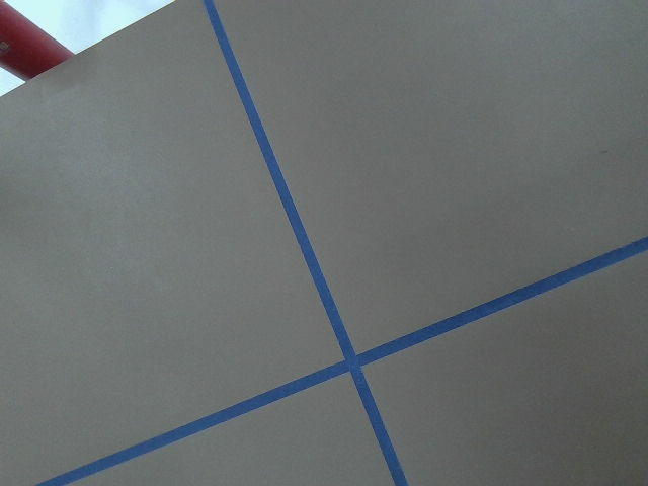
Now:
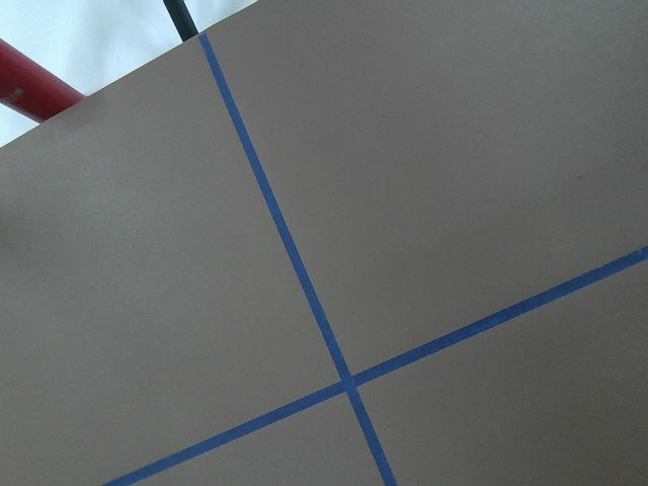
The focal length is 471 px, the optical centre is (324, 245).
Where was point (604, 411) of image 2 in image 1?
[620, 397]
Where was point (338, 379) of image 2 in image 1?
[342, 358]
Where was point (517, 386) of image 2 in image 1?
[530, 369]
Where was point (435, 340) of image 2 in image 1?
[446, 320]
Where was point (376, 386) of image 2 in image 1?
[381, 366]
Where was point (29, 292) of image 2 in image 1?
[16, 260]
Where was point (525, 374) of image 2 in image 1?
[539, 357]
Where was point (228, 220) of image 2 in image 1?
[228, 188]
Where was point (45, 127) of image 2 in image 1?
[31, 85]
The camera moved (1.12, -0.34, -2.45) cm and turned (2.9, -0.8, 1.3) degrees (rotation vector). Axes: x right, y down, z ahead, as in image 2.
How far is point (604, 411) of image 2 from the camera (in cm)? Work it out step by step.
Same point in image 1: (620, 397)
Lens distortion: small
With the camera's turn undone = (620, 397) rotated by (-2.9, 0.8, -1.3) degrees = (638, 418)
Shift in x = 638 − 604 = 34 px
Pixels from centre = 638 − 324 = 314 px
Depth = (focal length × move right − pixels from centre × move ahead) ÷ shift = (471 × 1.12 − 314 × (-2.45)) ÷ 34 = (527.52 − (-769.3)) ÷ 34 = 1296.82 ÷ 34 = 38.1 cm
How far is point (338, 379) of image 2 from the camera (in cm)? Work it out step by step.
Same point in image 1: (342, 358)
Lens distortion: small
With the camera's turn undone = (342, 358) rotated by (-2.9, 0.8, -1.3) degrees = (352, 383)
Shift in x = 352 − 338 = 14 px
Pixels from centre = 352 − 324 = 28 px
Depth = (focal length × move right − pixels from centre × move ahead) ÷ shift = (471 × 1.12 − 28 × (-2.45)) ÷ 14 = (527.52 − (-68.6)) ÷ 14 = 596.12 ÷ 14 = 42.6 cm
